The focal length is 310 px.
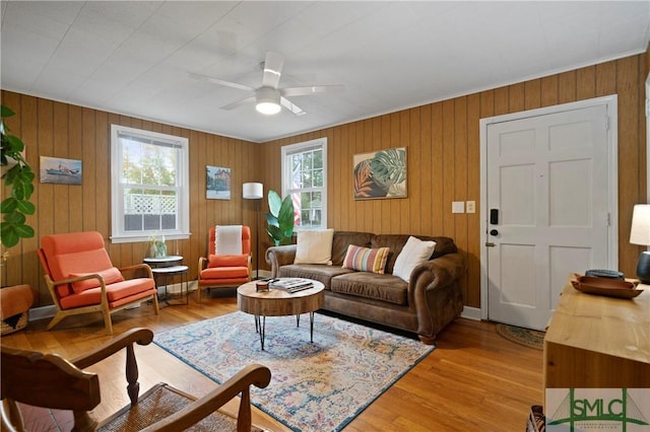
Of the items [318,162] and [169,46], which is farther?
[318,162]

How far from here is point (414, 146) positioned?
12.4 feet

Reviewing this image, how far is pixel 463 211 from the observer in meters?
3.41

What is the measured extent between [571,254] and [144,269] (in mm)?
4772

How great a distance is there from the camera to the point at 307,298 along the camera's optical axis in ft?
8.41

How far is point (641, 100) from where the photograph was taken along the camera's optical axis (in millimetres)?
2516

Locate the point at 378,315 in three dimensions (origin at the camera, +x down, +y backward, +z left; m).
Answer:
(0.95, -2.98, -0.51)

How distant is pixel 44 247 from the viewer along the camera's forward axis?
10.3 ft

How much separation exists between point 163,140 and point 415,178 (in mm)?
3504

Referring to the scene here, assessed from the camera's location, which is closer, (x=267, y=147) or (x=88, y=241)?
(x=88, y=241)

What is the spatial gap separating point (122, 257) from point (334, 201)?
292 centimetres

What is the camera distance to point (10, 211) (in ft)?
2.21

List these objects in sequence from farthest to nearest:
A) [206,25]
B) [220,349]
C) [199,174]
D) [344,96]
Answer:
[199,174], [344,96], [220,349], [206,25]

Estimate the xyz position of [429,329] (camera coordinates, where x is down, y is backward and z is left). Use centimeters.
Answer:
(97, -267, -89)

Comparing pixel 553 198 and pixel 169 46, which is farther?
pixel 553 198

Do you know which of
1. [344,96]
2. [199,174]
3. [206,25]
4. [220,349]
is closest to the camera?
[206,25]

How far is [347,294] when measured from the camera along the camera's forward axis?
3.22 metres

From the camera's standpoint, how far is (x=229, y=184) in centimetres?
518

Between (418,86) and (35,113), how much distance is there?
412 cm

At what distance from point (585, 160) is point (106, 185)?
16.9 ft

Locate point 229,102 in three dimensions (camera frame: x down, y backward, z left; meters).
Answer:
(-1.33, -3.68, 1.13)

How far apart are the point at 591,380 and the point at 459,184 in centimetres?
274

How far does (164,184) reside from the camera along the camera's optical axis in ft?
14.7
